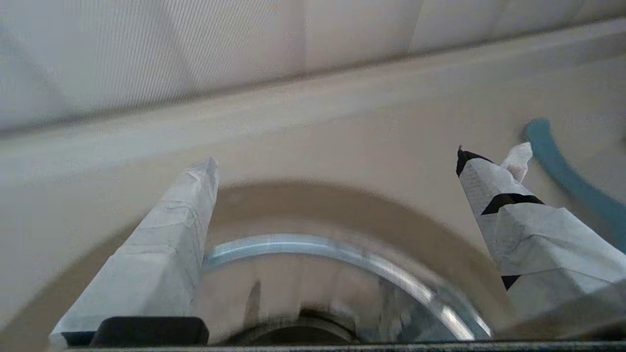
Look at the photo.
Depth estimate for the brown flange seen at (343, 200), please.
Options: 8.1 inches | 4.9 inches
8.1 inches
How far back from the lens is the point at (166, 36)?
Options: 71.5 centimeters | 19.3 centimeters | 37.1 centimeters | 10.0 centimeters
19.3 centimeters
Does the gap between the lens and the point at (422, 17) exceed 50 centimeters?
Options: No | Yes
No
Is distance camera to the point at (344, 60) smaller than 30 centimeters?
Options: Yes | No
Yes
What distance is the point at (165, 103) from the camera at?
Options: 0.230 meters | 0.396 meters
0.230 meters
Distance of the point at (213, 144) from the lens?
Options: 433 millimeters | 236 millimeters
236 millimeters
